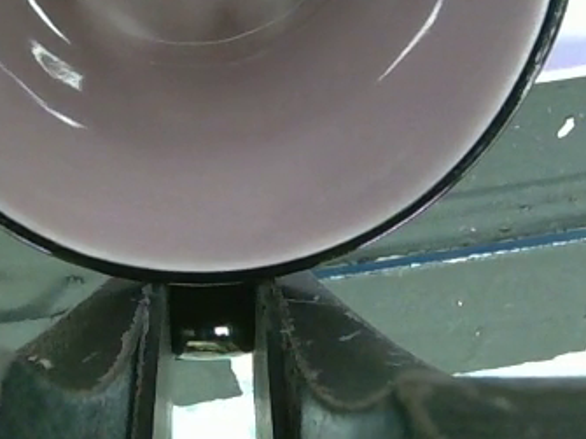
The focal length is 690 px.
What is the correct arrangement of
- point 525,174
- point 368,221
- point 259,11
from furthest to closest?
point 525,174
point 259,11
point 368,221

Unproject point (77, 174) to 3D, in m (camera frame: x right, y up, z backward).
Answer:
(-0.031, 0.007, -0.097)

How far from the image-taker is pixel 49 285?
0.207 meters

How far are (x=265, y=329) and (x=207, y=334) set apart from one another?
0.022 meters

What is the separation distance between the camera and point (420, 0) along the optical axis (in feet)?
0.365

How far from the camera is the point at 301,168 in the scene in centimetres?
10.6

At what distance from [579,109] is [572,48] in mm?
22

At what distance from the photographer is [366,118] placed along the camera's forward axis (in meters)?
0.108

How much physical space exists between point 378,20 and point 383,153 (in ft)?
0.100

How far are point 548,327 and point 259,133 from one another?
16.8cm

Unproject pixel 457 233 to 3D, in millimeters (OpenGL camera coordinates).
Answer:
(50, -4, -221)

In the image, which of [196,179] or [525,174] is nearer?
[196,179]

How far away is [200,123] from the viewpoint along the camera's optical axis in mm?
117

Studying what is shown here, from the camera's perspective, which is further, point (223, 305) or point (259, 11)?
point (259, 11)

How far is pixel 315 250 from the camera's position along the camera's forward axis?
0.098m

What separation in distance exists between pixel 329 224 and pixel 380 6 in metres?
0.046

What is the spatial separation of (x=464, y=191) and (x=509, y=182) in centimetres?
1.4

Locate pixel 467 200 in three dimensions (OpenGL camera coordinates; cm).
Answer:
(5.2, 0.6, -21.4)

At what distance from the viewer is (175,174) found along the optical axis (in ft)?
0.344

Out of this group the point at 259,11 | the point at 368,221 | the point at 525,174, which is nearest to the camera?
the point at 368,221

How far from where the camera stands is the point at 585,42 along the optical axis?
0.611 ft

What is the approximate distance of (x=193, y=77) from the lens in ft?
0.433
